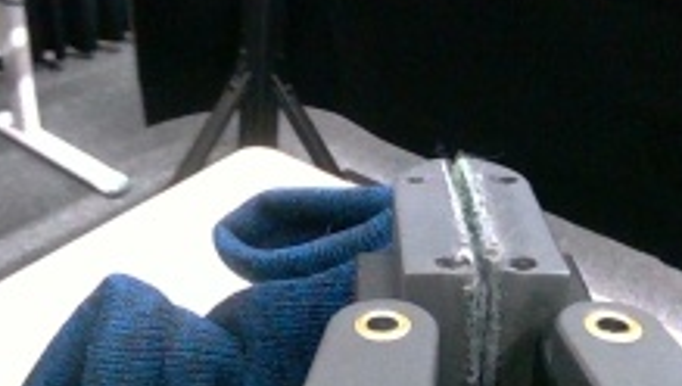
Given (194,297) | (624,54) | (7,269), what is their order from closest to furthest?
(194,297), (624,54), (7,269)

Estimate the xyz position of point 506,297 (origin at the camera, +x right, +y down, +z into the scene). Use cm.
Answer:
(2.1, 1.3, 8.4)

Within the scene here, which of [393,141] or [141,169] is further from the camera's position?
[141,169]

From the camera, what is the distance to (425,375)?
6.5 cm

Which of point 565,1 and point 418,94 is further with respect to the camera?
point 418,94

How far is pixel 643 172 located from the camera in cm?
131.0

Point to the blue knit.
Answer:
(141,375)

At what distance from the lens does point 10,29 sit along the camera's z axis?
1721 millimetres

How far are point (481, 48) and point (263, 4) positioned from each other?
54.3cm

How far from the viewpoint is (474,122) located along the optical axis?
149.7cm

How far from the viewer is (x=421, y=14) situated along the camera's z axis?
57.60 inches

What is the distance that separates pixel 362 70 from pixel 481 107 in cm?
32.0

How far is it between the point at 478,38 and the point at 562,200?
1.300ft

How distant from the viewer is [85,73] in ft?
7.518

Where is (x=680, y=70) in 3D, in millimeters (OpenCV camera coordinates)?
(626, -227, 1190)

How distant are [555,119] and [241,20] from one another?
2.668 ft

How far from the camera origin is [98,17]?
7.829 ft

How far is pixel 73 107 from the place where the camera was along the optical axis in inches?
82.15
